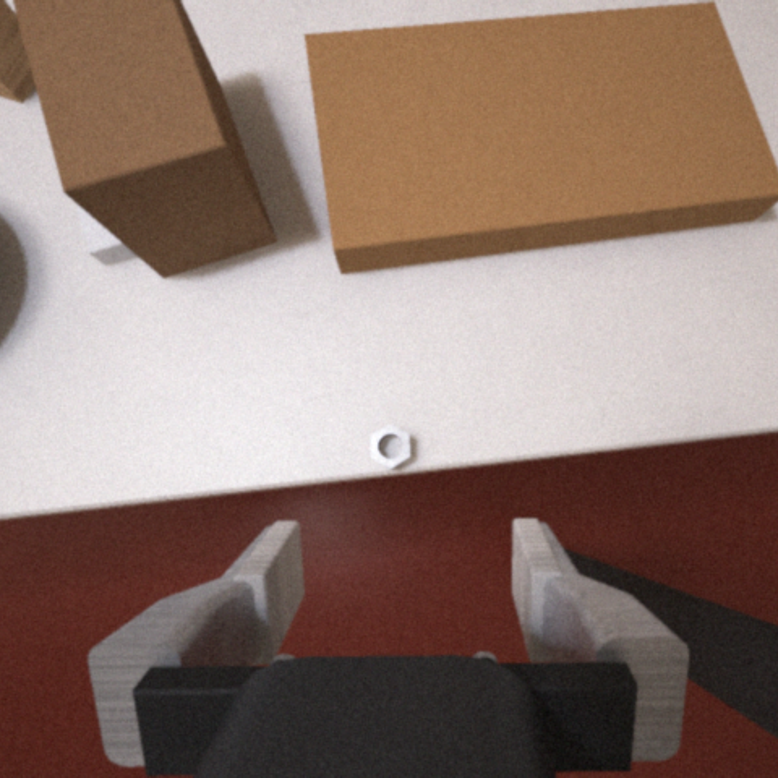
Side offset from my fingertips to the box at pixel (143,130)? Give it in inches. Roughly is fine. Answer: left 4 inches
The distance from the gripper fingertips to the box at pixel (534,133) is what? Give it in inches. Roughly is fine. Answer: approximately 9 inches
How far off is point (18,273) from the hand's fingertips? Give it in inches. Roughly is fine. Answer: approximately 11 inches
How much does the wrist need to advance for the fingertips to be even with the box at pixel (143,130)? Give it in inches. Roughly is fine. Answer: approximately 3 inches
